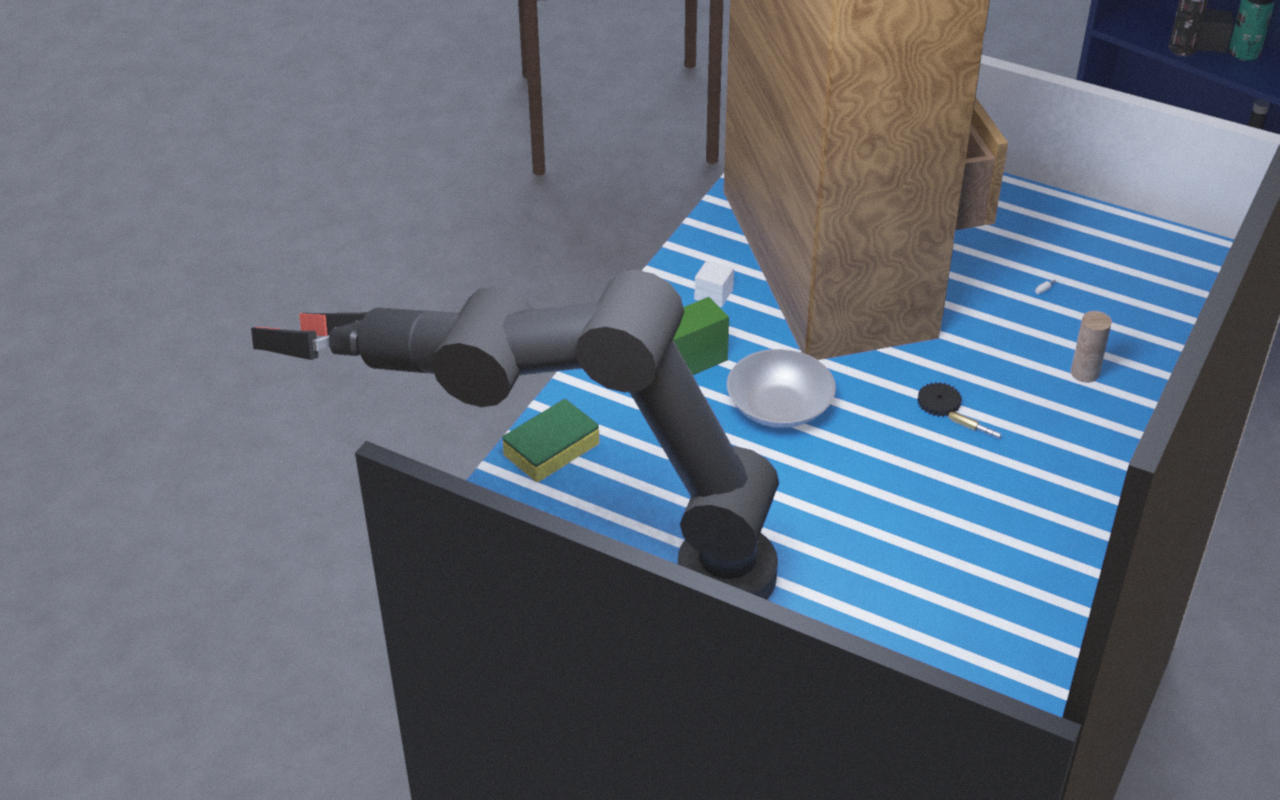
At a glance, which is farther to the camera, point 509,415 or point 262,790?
point 509,415

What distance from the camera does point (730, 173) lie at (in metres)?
2.367

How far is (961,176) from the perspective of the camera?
2.032 m

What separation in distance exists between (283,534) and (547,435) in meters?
1.206

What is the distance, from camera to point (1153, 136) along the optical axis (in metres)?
2.336

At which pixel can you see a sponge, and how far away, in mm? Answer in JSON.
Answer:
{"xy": [551, 440], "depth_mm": 2031}

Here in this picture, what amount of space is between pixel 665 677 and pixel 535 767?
312 millimetres

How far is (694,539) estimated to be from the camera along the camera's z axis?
1.828 metres

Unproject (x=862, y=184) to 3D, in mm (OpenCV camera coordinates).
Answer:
(250, -242, 2002)

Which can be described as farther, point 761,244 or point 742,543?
point 761,244

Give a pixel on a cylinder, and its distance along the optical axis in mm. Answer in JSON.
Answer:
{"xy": [1091, 346], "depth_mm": 2103}

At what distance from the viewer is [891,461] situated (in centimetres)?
204.8

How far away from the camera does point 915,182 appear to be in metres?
2.020

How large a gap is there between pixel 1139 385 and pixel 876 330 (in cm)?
32.0

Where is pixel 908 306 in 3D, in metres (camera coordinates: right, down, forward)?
(0.324, -0.113, 2.151)

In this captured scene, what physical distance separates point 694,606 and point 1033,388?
0.653m

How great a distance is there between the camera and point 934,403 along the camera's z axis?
210.5 centimetres

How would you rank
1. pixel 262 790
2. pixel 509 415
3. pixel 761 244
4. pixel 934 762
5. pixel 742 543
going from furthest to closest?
1. pixel 509 415
2. pixel 262 790
3. pixel 761 244
4. pixel 742 543
5. pixel 934 762

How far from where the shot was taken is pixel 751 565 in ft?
6.158
